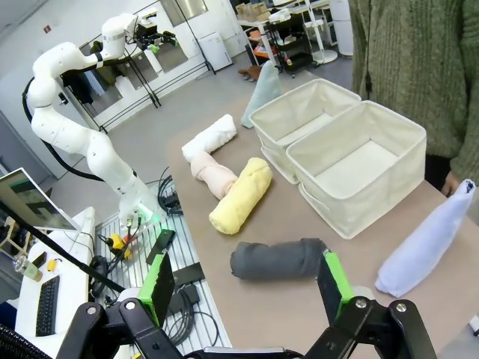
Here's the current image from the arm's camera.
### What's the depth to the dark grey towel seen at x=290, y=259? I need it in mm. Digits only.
512

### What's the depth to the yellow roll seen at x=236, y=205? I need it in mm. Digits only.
672

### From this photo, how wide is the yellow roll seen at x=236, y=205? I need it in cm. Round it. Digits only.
8

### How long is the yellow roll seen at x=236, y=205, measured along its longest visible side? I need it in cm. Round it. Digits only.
22

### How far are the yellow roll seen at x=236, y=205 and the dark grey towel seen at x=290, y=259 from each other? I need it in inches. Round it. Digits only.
8

